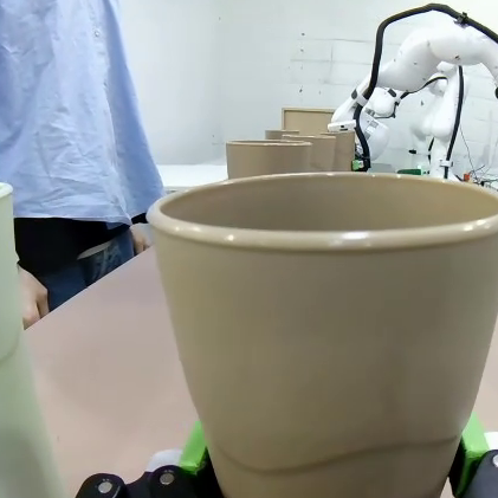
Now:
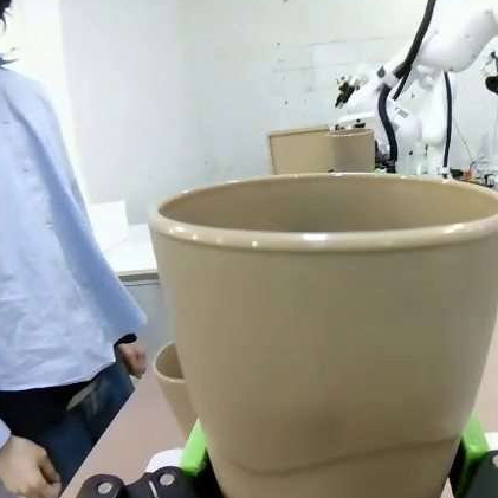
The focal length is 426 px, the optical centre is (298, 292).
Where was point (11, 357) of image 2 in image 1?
[43, 183]
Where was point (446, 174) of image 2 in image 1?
[448, 168]
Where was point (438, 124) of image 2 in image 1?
[447, 120]
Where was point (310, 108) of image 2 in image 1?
[323, 99]
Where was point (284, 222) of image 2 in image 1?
moved
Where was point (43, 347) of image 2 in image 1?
[78, 180]
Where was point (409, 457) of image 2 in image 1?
on the gripper
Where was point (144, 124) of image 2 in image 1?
[165, 83]
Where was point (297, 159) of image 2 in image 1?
[308, 135]
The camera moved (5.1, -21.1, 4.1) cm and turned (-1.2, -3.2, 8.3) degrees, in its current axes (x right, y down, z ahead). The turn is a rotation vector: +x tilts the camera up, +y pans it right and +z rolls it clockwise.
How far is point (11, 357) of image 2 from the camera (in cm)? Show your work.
In image 1: (43, 183)
Lens distortion: too large to triangulate
Depth by eye: about 51.5 cm
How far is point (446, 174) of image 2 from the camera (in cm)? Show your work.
In image 1: (448, 168)
Lens distortion: too large to triangulate
Depth by eye: about 186.3 cm
